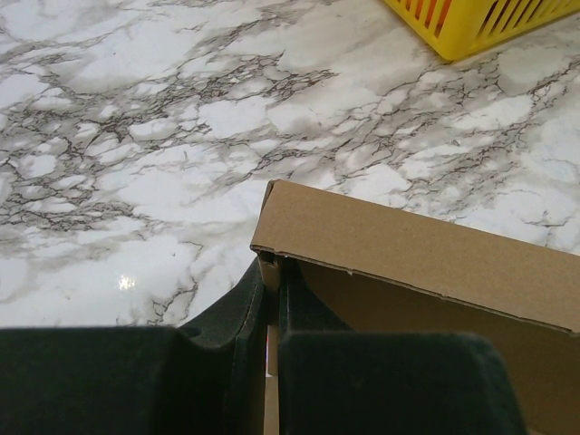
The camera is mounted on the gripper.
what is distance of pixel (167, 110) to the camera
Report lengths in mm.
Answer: 302
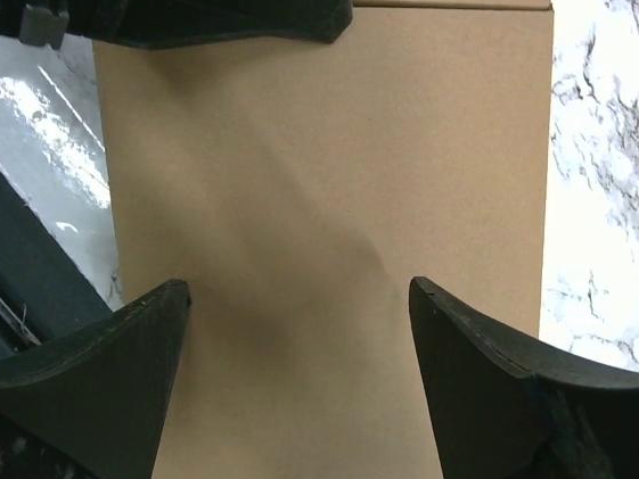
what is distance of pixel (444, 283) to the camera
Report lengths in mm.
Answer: 174
